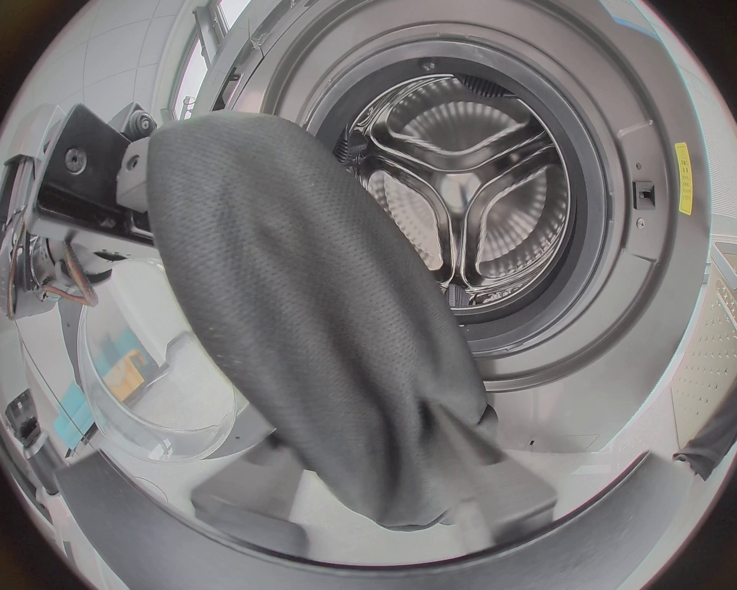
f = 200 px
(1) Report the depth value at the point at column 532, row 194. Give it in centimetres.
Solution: about 30.7 cm
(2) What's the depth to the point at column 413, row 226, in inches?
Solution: about 18.9 in
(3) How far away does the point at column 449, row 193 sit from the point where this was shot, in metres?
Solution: about 0.375 m
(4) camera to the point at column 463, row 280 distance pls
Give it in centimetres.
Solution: about 49.3 cm
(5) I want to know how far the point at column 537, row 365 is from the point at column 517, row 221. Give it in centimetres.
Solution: about 32.5 cm
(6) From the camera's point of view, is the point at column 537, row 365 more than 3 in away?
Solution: yes
